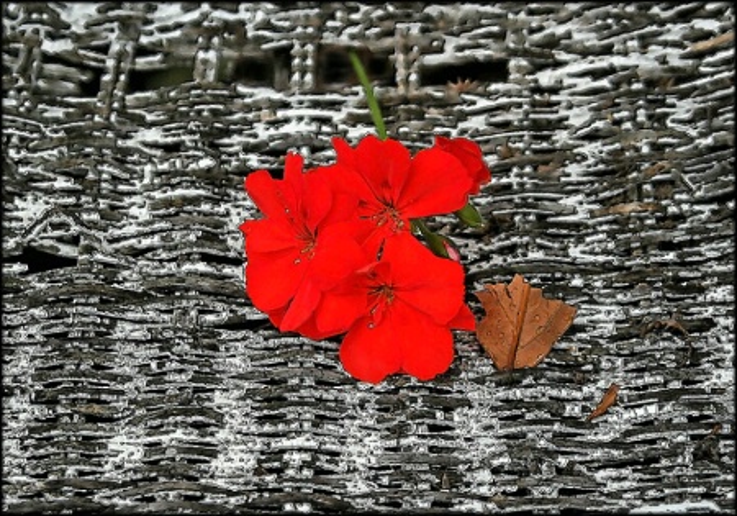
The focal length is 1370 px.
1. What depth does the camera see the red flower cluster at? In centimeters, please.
The camera sees the red flower cluster at a depth of 32.4 centimeters.
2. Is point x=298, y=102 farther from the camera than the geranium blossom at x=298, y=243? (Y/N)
Y.
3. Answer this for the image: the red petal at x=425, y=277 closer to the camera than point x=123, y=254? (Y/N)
Y.
